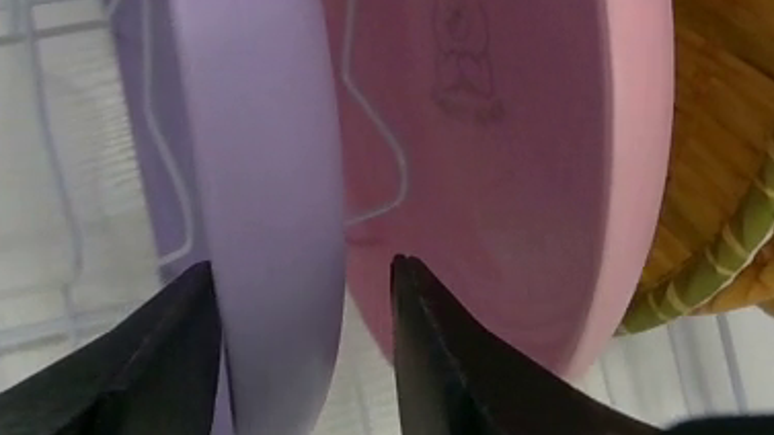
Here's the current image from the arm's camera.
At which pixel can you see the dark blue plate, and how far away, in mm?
I can't see the dark blue plate here.
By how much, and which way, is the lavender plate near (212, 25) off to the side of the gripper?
Looks like 11 millimeters left.
